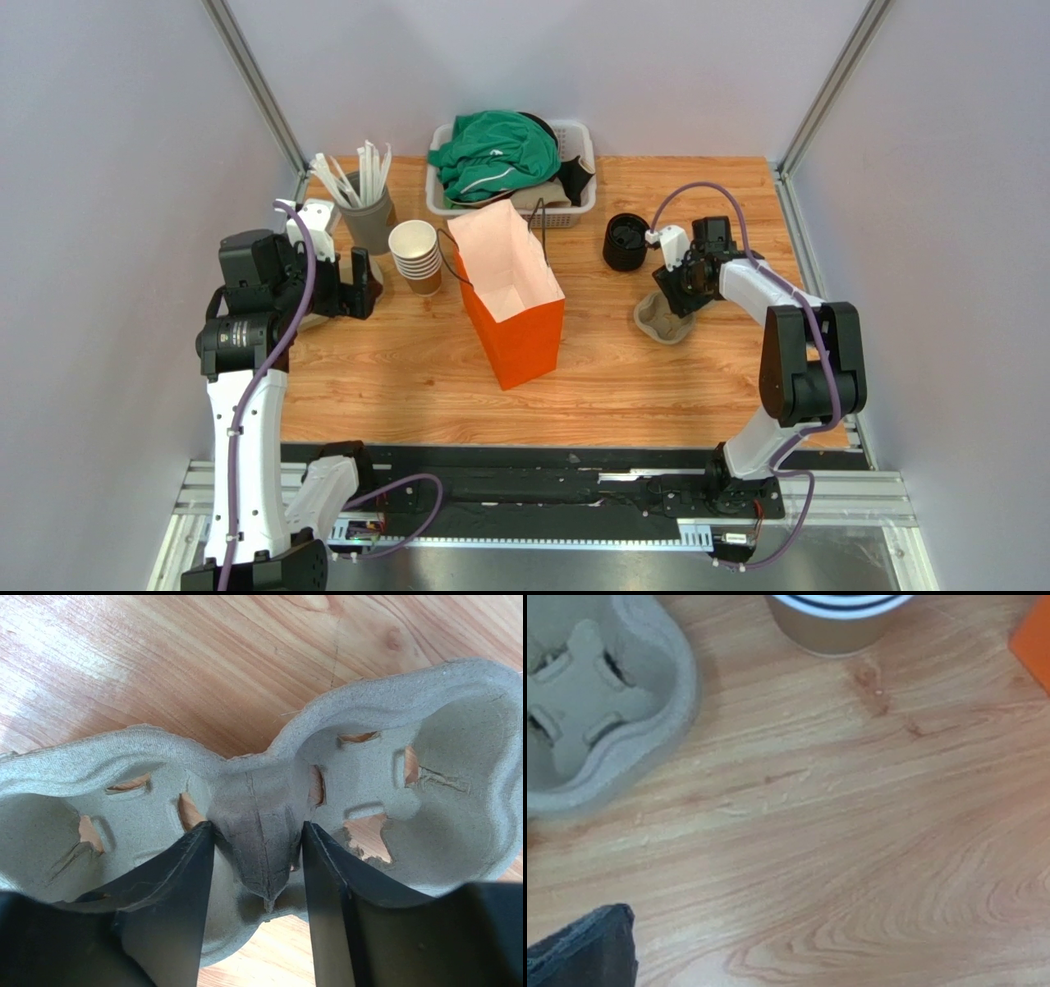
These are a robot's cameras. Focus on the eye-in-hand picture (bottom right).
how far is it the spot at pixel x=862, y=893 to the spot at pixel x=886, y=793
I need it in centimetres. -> 5.1
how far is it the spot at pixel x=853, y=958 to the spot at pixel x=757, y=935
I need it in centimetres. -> 4.8
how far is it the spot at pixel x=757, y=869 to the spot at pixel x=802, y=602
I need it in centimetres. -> 13.8
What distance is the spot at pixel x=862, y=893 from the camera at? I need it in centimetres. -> 41.5
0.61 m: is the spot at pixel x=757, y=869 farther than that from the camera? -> No
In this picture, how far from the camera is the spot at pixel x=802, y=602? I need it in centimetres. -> 34.0
